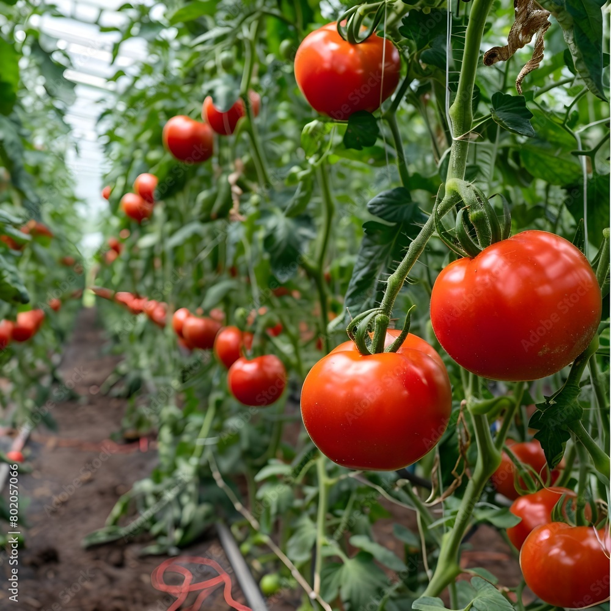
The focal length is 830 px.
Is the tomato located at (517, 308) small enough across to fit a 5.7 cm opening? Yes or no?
No
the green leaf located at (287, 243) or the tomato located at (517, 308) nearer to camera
Should be the tomato.
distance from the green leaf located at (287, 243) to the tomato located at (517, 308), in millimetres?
I'd say 376 mm.
